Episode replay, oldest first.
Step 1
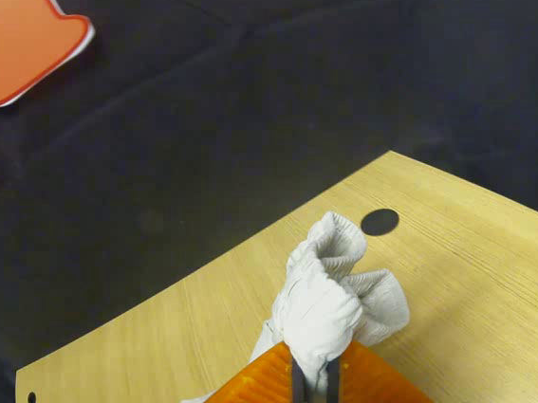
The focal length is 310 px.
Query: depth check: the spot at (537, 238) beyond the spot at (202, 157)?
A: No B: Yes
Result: A: No
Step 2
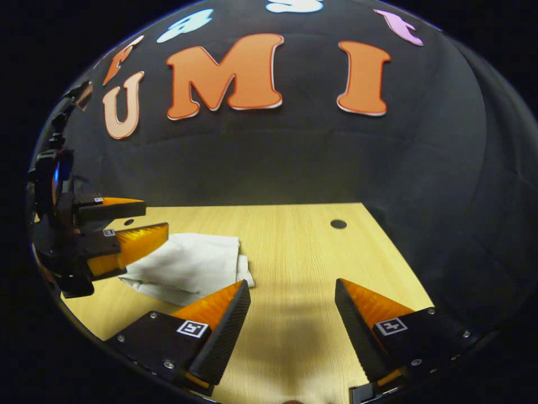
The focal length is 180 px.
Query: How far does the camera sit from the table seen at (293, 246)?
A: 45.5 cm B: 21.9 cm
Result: A: 45.5 cm
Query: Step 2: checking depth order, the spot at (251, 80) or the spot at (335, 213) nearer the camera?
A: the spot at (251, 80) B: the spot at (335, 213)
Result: A: the spot at (251, 80)
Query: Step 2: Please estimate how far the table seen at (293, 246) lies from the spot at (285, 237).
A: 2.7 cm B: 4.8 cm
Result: B: 4.8 cm
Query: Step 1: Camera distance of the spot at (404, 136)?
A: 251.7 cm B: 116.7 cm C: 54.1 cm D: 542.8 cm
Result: C: 54.1 cm
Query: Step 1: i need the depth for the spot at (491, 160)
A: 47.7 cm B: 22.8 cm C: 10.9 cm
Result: A: 47.7 cm
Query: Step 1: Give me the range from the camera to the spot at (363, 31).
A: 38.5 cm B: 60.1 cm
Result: A: 38.5 cm
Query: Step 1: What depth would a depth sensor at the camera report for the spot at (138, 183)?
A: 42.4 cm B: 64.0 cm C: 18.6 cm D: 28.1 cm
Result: A: 42.4 cm
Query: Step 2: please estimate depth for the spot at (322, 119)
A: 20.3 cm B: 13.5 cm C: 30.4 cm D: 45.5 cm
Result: D: 45.5 cm
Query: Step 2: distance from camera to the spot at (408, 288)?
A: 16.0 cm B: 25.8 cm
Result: B: 25.8 cm
